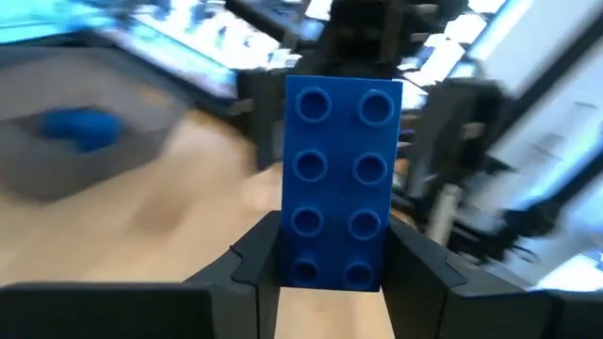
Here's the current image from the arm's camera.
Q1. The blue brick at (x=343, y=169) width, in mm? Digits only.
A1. 32

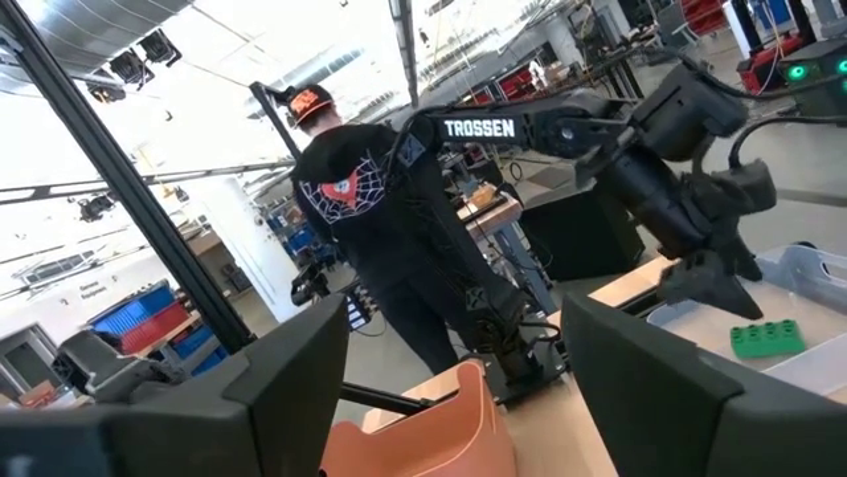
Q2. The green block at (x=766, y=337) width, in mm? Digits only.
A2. 38

